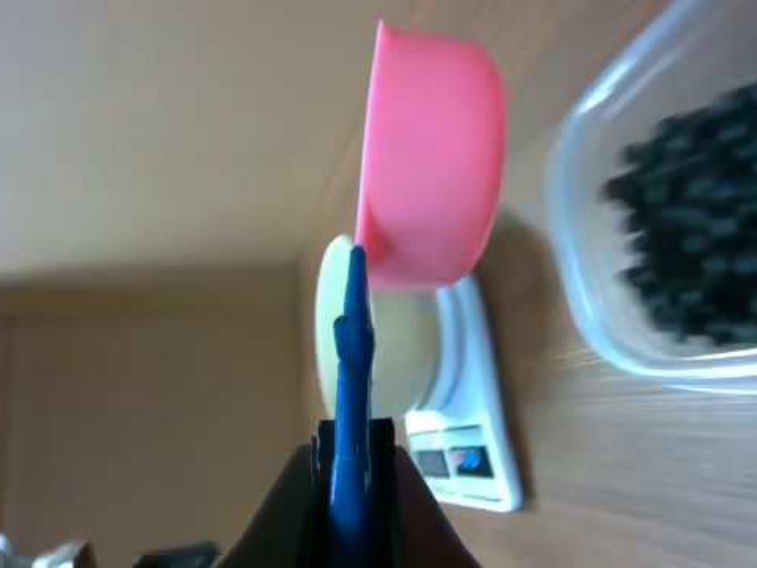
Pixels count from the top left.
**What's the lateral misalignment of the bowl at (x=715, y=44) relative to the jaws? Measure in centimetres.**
Close to 11.8 centimetres to the right.

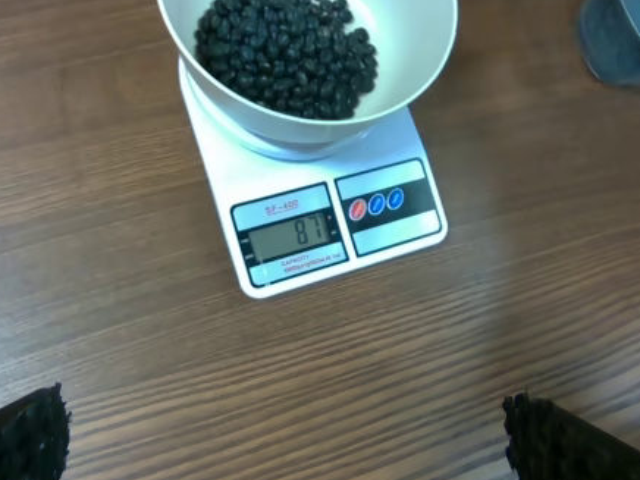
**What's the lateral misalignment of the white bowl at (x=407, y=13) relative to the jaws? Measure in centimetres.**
Close to 6.9 centimetres to the right.

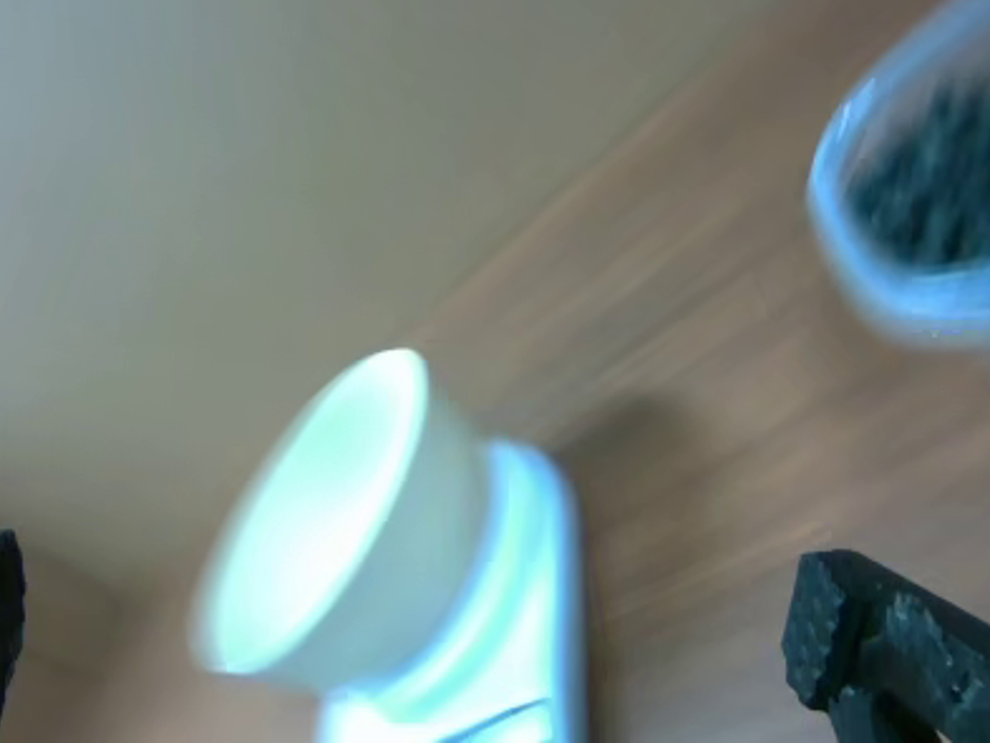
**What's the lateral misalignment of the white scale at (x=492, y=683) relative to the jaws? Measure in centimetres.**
Close to 2.8 centimetres to the right.

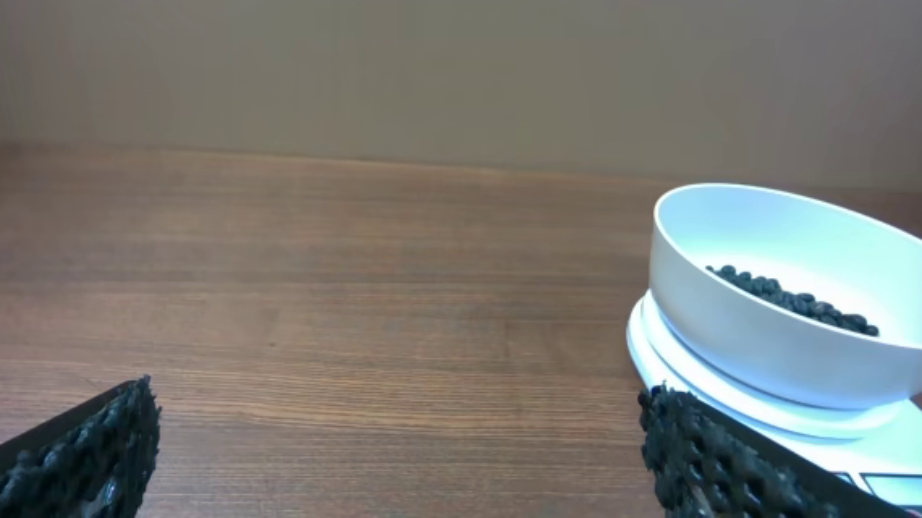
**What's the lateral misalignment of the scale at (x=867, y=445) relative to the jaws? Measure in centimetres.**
Close to 23.9 centimetres to the right.

